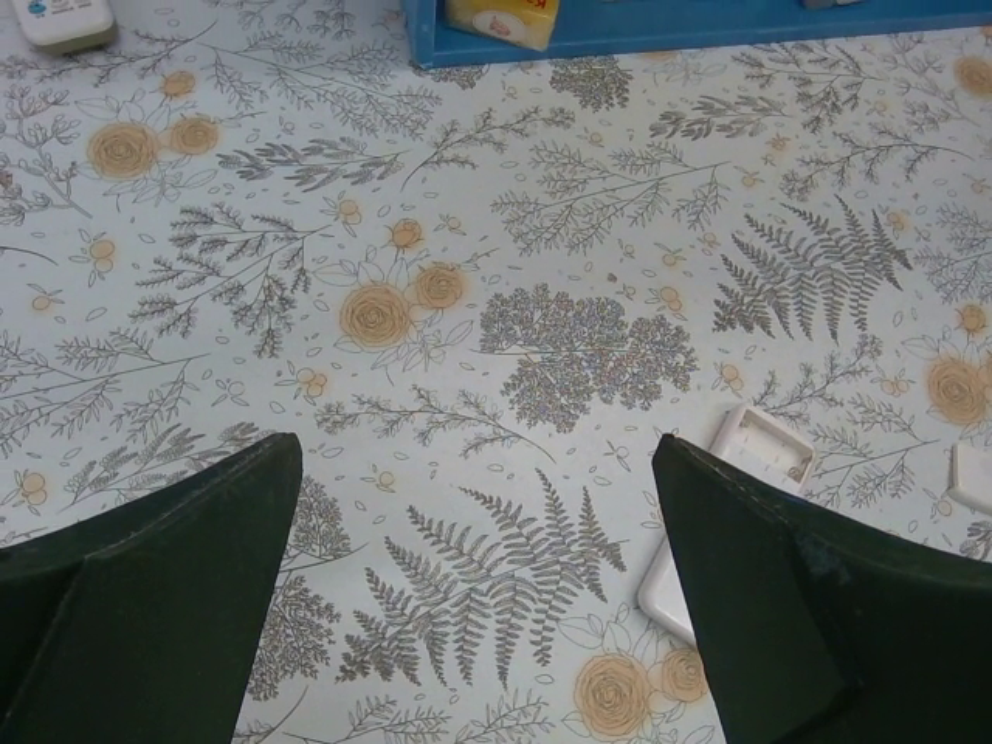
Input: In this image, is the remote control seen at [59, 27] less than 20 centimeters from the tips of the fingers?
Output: No.
